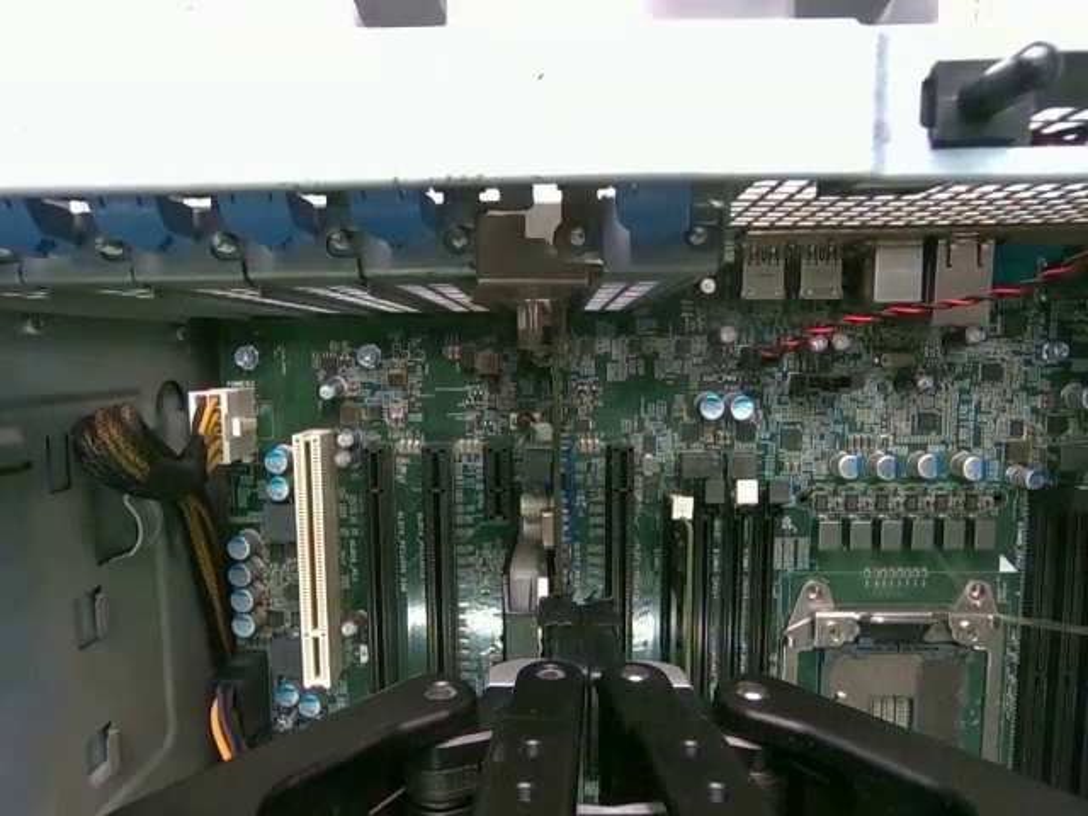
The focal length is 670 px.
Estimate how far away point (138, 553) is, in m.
0.19
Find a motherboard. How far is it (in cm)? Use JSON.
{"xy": [806, 517], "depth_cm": 22.7}
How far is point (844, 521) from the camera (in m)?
0.23
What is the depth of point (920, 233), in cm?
18.6
